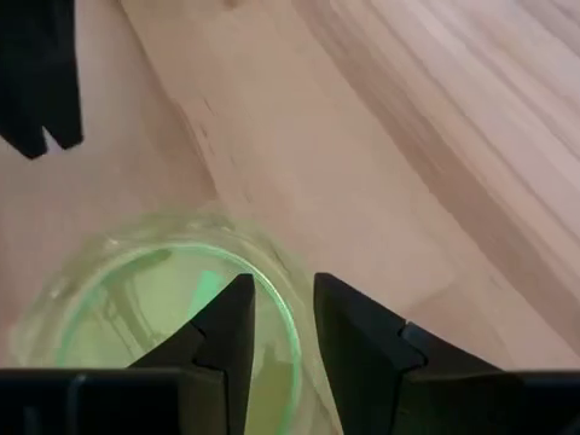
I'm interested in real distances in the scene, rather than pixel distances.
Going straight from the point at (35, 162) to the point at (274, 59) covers 17.1 cm.
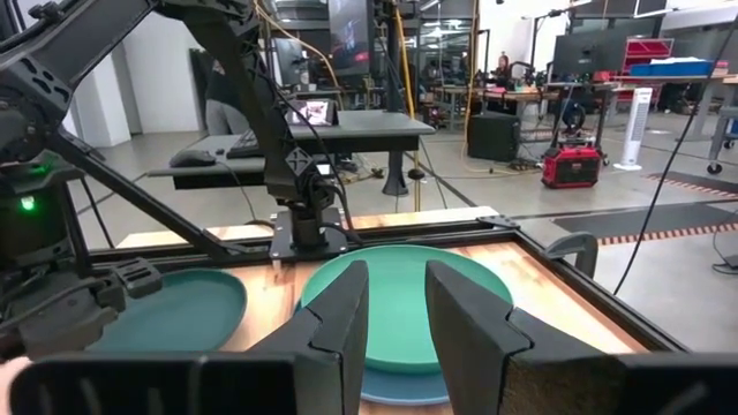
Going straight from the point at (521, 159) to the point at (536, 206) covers 127.5 cm.
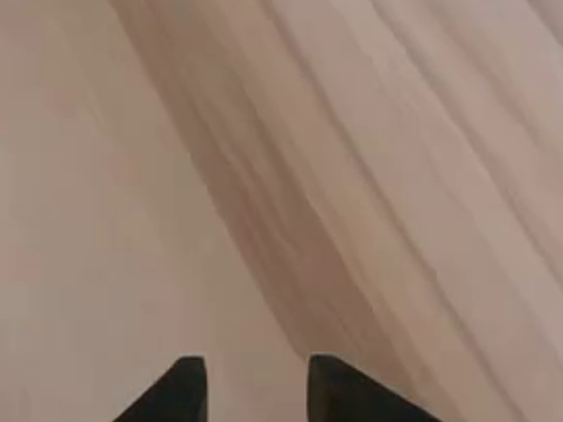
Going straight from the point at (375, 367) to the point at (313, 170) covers 6.5 cm.
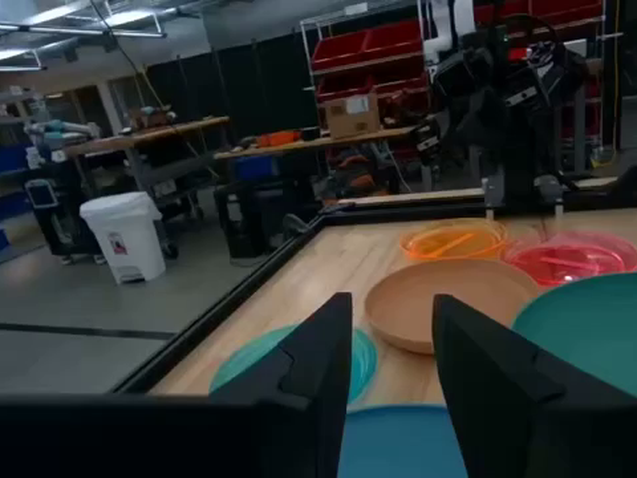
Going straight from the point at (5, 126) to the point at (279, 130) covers 288.8 cm.
